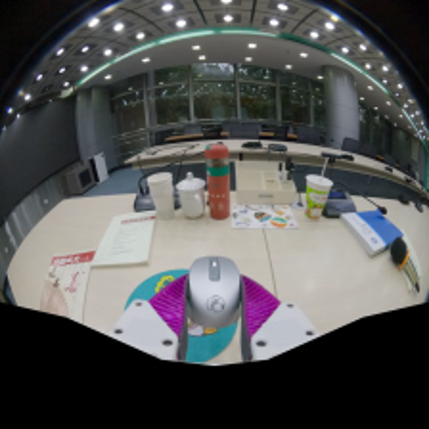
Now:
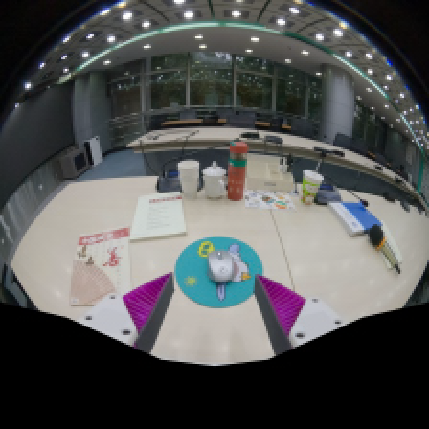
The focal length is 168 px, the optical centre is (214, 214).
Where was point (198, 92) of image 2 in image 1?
[205, 107]
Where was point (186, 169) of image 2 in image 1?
[156, 183]
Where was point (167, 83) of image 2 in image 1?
[173, 98]
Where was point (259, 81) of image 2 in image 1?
[264, 92]
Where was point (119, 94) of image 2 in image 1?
[125, 110]
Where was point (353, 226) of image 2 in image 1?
[372, 243]
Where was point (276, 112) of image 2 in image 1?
[282, 121]
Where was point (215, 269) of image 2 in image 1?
hidden
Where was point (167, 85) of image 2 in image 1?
[173, 100]
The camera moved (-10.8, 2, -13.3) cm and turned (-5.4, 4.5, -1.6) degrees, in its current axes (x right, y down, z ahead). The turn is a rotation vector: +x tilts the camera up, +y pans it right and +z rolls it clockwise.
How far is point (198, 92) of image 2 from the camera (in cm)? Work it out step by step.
In image 1: (205, 107)
Lens distortion: too large to triangulate
Estimated depth ~ 394.9 cm
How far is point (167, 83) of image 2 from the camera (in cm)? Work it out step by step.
In image 1: (173, 98)
Lens distortion: too large to triangulate
Estimated depth ~ 363.8 cm
